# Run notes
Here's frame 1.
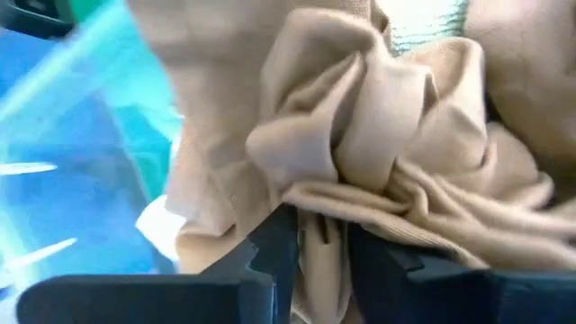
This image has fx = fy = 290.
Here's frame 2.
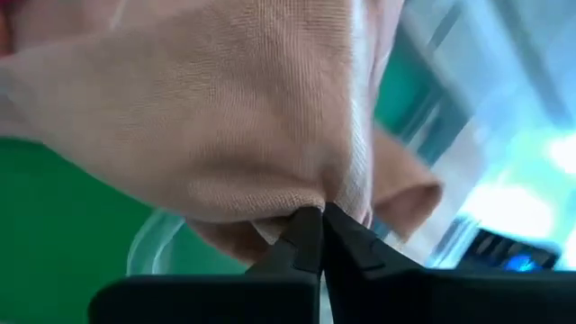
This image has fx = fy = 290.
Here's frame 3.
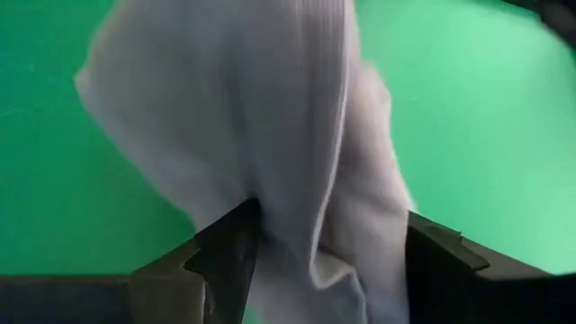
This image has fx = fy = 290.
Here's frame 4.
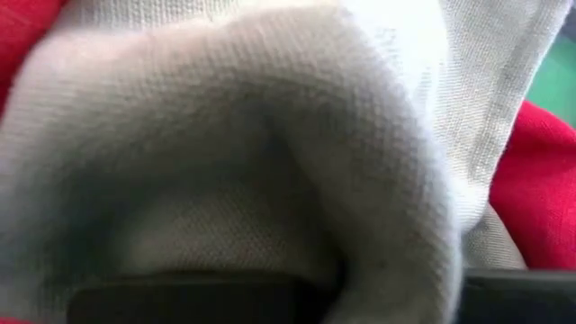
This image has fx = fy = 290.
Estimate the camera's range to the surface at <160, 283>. about 0.035m
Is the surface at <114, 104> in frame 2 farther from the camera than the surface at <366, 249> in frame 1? yes
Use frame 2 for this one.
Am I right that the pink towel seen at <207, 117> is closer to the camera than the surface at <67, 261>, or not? yes
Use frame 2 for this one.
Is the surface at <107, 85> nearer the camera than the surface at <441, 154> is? yes
